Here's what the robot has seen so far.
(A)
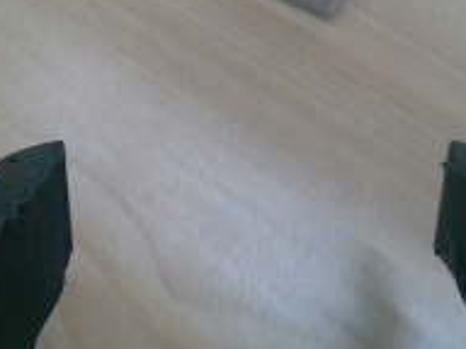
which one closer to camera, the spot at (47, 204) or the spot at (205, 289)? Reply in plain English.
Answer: The spot at (47, 204) is closer.
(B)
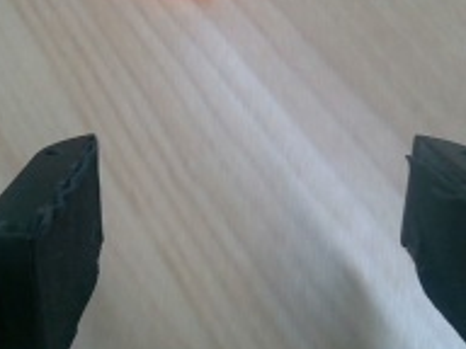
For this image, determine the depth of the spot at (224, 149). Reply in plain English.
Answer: Roughly 0.160 m from the viewpoint.
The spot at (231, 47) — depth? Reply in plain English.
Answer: Its depth is about 0.173 m.
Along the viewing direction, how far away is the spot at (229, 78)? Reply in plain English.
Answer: Somewhere near 0.169 m.
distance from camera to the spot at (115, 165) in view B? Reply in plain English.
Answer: The camera is 0.160 m from the spot at (115, 165) in view B.
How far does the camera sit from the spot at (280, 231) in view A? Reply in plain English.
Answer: Somewhere near 0.134 m.
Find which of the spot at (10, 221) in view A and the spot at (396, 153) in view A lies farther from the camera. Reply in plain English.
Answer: the spot at (396, 153) in view A
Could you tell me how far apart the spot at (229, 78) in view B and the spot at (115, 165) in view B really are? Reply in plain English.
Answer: 0.046 m or so.
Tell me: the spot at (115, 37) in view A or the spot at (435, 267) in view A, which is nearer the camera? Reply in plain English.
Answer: The spot at (435, 267) in view A is closest.
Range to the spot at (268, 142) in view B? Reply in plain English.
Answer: Close to 0.159 m.
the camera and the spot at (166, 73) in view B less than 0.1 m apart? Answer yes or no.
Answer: no
